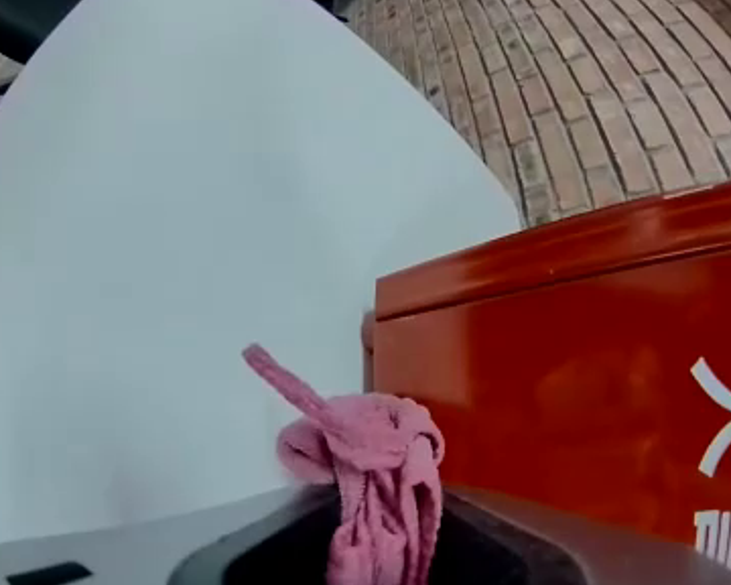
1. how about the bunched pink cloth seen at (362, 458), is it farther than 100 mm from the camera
no
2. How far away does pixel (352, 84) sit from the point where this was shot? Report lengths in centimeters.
24.0 cm
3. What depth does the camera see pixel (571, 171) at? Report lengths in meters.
0.483 m
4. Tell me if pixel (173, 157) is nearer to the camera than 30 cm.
yes
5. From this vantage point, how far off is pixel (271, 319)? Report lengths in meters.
0.140 m
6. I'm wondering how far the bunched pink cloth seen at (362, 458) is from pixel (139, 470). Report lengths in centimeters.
8.1 cm
